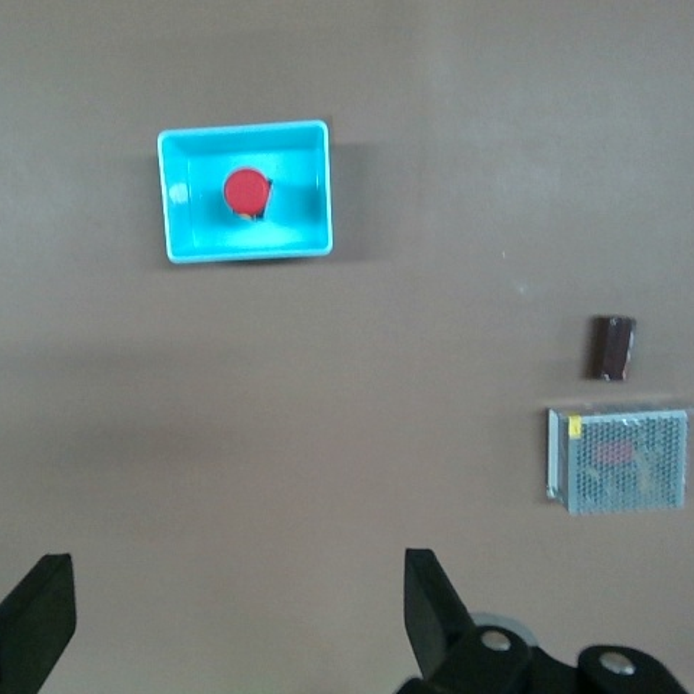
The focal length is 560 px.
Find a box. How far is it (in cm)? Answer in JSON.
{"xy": [305, 185], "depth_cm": 54.0}
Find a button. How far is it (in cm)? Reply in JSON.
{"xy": [246, 191], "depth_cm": 46.8}
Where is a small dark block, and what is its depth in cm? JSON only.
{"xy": [610, 349], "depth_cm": 53.6}
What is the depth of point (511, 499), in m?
0.586
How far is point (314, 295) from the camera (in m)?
0.558
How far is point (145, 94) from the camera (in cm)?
53.2
